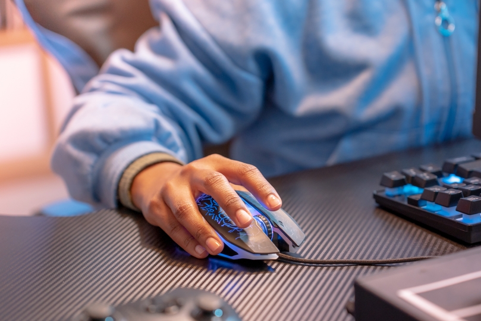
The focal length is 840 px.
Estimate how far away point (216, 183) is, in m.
0.641
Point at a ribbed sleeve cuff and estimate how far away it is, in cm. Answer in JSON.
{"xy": [135, 172], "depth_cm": 80.2}
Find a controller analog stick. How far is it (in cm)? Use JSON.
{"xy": [98, 317], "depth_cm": 46.7}
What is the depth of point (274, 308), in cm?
55.9
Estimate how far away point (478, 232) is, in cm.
62.5
